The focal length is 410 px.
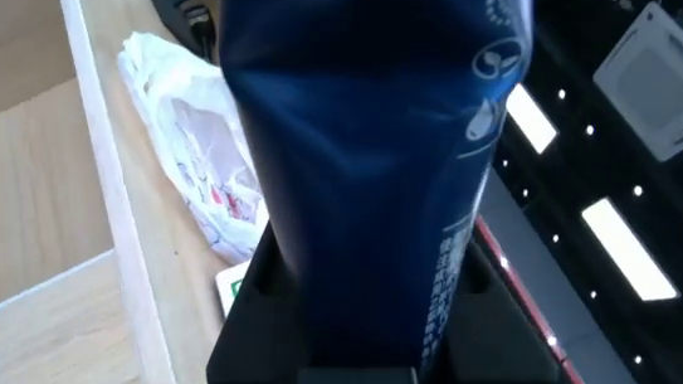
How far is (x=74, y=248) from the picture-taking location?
34.47 inches

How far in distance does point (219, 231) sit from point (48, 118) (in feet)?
2.893

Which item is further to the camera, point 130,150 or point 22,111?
point 22,111

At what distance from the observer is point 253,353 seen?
0.233 ft

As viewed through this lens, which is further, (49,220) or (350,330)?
(49,220)

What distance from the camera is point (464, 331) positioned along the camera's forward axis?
0.239 ft

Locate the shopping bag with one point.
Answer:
(198, 150)

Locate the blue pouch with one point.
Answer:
(367, 125)

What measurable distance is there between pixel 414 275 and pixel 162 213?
33.6 centimetres

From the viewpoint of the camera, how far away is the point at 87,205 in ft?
2.983

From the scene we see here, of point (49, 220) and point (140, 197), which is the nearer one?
point (140, 197)

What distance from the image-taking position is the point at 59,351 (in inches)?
10.76

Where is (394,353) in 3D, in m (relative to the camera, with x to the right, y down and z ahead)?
(0.009, 0.026, 0.067)

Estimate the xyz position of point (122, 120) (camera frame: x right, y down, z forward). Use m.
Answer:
(-0.193, -0.063, 0.359)

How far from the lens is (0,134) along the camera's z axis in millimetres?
1030

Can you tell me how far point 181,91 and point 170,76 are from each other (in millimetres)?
120

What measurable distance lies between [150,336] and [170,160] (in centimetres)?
17.0

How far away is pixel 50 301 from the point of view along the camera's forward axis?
0.286 m

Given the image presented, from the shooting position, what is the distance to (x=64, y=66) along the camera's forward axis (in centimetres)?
101.5
